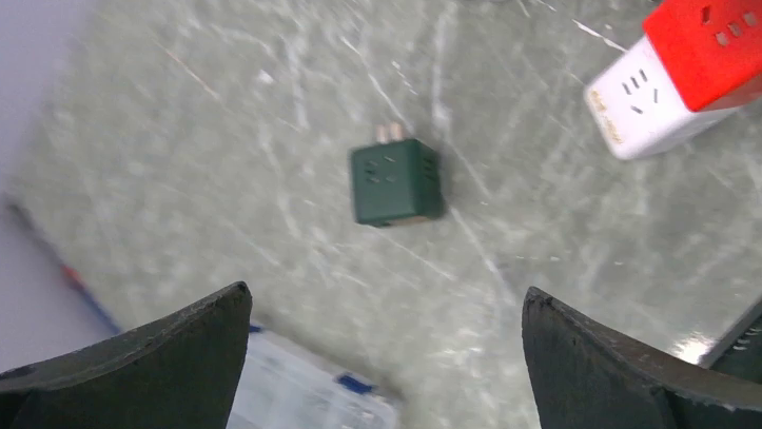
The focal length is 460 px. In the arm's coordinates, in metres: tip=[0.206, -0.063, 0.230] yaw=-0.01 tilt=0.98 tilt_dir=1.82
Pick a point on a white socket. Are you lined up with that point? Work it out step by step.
White socket: pixel (646, 121)
Where the gripper would land if lowered vertically: (498, 274)
Error right in the picture ≈ 0.096 m
Error up in the picture ≈ 0.093 m
Picture right, in the arm's axes = (cos(yaw), sin(yaw)) = (cos(-0.01), sin(-0.01)) = (1.000, -0.010)
Picture up, in the arm's axes = (-sin(yaw), cos(yaw)) = (0.010, 1.000)
Move = error right · picture right + error up · picture up = 0.096 · (1.000, -0.010) + 0.093 · (0.010, 1.000) = (0.097, 0.092) m
New position = tip + move = (0.206, -0.063) + (0.097, 0.092) = (0.303, 0.029) m
Distance to move = √(0.097² + 0.092²) = 0.134 m
Lined up (within 0.02 m)? 0.134 ≥ 0.02, so no
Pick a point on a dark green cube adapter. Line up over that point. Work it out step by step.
Dark green cube adapter: pixel (394, 169)
Where the gripper would land if lowered vertically: (498, 274)
Error right in the picture ≈ -0.066 m
Error up in the picture ≈ 0.077 m
Picture right, in the arm's axes = (cos(yaw), sin(yaw)) = (cos(-0.01), sin(-0.01)) = (1.000, -0.010)
Picture up, in the arm's axes = (-sin(yaw), cos(yaw)) = (0.010, 1.000)
Move = error right · picture right + error up · picture up = -0.066 · (1.000, -0.010) + 0.077 · (0.010, 1.000) = (-0.065, 0.078) m
New position = tip + move = (0.206, -0.063) + (-0.065, 0.078) = (0.141, 0.015) m
Distance to move = √((-0.065)² + 0.078²) = 0.102 m
Already lined up (within 0.02 m)? 0.102 ≥ 0.02, so no
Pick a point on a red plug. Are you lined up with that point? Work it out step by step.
Red plug: pixel (726, 32)
Where the gripper would land if lowered vertically: (498, 274)
Error right in the picture ≈ 0.124 m
Error up in the picture ≈ 0.118 m
Picture right, in the arm's axes = (cos(yaw), sin(yaw)) = (cos(-0.01), sin(-0.01)) = (1.000, -0.010)
Picture up, in the arm's axes = (-sin(yaw), cos(yaw)) = (0.010, 1.000)
Move = error right · picture right + error up · picture up = 0.124 · (1.000, -0.010) + 0.118 · (0.010, 1.000) = (0.125, 0.117) m
New position = tip + move = (0.206, -0.063) + (0.125, 0.117) = (0.331, 0.054) m
Distance to move = √(0.125² + 0.117²) = 0.171 m
Lined up (within 0.02 m)? 0.171 ≥ 0.02, so no
